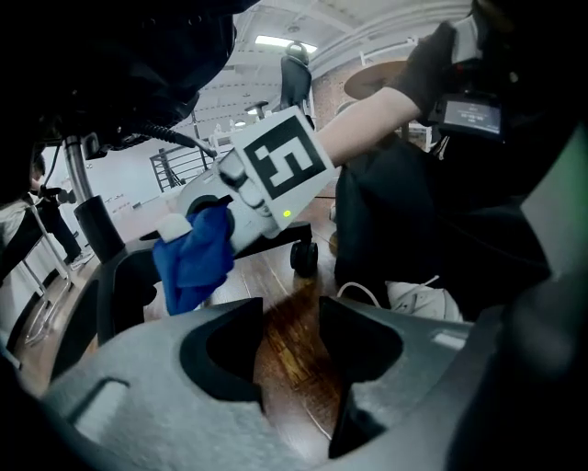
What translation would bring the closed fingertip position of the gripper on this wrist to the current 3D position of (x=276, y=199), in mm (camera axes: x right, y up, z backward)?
(-23, 84, -14)

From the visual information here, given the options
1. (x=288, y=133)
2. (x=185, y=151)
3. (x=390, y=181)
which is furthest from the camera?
(x=185, y=151)

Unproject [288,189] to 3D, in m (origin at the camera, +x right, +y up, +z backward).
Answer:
(-0.004, 0.038, -0.121)

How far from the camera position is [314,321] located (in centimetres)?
19.1

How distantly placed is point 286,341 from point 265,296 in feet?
0.293

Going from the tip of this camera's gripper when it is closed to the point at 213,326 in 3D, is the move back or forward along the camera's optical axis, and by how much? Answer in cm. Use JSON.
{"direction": "back", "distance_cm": 7.2}

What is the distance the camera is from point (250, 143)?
0.114m

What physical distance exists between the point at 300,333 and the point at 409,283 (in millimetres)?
162

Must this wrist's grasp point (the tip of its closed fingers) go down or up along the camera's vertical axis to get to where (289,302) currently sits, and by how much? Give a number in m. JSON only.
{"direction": "down", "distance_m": 0.066}

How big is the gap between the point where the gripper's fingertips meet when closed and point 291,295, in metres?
0.137

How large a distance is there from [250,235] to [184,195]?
0.313ft

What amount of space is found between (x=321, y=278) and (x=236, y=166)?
0.230 metres

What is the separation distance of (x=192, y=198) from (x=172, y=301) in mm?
120

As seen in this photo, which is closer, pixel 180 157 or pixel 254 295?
pixel 254 295

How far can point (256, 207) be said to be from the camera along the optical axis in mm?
139

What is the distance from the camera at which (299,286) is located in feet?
0.810

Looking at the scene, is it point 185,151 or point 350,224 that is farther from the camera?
point 185,151

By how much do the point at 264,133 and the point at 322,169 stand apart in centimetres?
6.4

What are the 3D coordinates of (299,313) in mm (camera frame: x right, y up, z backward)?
(10, -129, -203)

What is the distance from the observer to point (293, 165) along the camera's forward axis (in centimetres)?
11.6

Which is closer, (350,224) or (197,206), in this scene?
(197,206)

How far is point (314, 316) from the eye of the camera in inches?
7.77

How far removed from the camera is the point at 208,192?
14.0 cm

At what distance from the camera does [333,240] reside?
34.8 cm

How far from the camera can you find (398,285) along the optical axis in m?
0.148

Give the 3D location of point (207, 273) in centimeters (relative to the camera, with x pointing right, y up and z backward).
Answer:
(-8.6, -4.1, -12.4)

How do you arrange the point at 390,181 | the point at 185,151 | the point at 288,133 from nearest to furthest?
the point at 288,133 → the point at 390,181 → the point at 185,151
